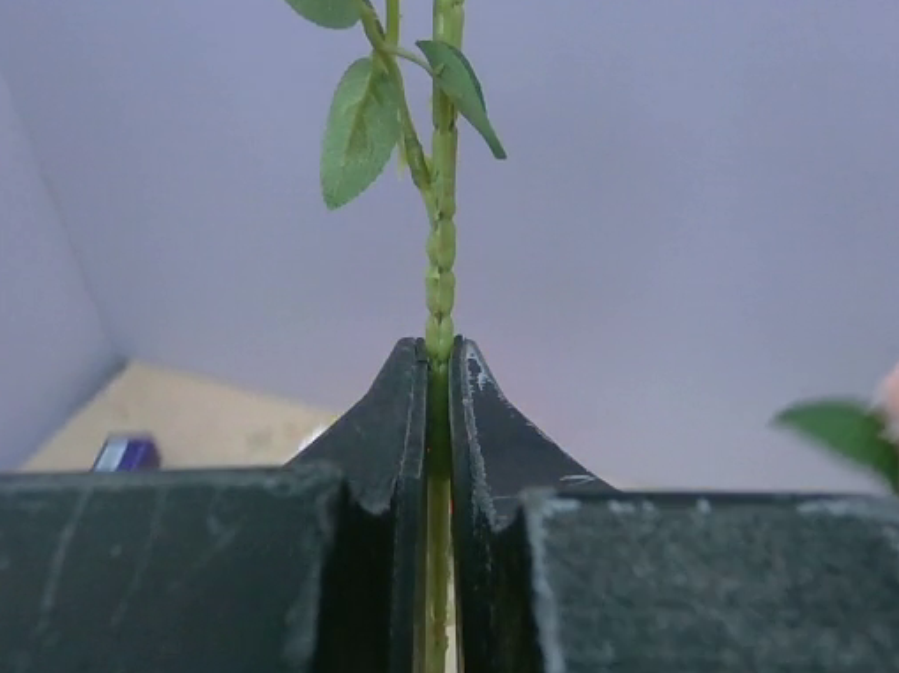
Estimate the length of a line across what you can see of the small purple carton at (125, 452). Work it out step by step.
Actual span ~ 5.2 cm
Opposite edges: (101, 452), (158, 452)
Span in pixels = 158 - 101 = 57 px
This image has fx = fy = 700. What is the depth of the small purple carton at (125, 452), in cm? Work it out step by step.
Depth = focal length * actual span / span in pixels = 700 * 5.2 / 57 = 63.9 cm
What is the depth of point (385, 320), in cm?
65.6
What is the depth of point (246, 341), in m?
0.749
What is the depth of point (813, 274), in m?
0.479
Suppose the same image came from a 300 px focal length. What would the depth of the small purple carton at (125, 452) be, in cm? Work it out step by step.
Depth = focal length * actual span / span in pixels = 300 * 5.2 / 57 = 27.4 cm
